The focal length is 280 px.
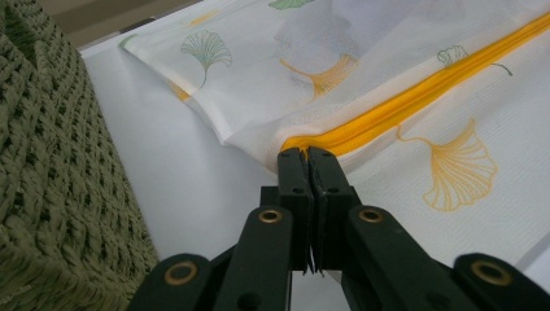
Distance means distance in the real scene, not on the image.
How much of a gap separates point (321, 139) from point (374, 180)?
0.148 feet

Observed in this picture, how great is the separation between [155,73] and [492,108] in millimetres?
299

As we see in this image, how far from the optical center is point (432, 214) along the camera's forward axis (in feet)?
0.454

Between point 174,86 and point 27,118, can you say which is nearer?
point 27,118

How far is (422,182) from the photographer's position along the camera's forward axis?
0.520 ft

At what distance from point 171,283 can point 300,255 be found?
37 millimetres

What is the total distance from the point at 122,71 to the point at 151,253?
244 mm

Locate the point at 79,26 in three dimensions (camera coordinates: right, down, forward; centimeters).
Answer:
(-78.3, -51.8, 111.7)

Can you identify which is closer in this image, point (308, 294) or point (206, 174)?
point (308, 294)

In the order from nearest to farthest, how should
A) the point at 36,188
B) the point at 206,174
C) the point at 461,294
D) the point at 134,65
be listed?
1. the point at 461,294
2. the point at 36,188
3. the point at 206,174
4. the point at 134,65

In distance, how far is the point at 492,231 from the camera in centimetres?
13.7

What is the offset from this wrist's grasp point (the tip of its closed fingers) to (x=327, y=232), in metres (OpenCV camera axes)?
(0.005, 0.014, -0.035)

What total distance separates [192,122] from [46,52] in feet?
0.380

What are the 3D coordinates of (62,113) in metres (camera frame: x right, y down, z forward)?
(-0.131, -0.026, 0.172)

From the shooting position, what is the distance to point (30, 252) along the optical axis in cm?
7.2

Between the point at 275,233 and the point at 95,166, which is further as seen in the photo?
the point at 95,166

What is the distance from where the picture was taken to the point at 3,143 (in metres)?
0.095

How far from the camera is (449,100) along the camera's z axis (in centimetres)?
19.1

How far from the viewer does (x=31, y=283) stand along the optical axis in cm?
7.2

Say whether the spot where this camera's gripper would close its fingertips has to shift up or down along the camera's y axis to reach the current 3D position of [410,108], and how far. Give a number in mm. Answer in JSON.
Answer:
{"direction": "up", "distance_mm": 37}

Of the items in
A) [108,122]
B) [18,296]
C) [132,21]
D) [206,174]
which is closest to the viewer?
[18,296]

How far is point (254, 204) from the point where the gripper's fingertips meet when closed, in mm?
66

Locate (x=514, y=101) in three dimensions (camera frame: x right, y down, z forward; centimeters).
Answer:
(15.8, -3.6, 18.4)

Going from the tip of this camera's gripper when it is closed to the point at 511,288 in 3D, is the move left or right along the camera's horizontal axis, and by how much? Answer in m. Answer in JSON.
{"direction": "right", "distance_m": 0.034}

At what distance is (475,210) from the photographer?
5.66 inches

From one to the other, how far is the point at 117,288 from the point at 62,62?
9.00 inches

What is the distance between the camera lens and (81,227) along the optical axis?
0.104 metres
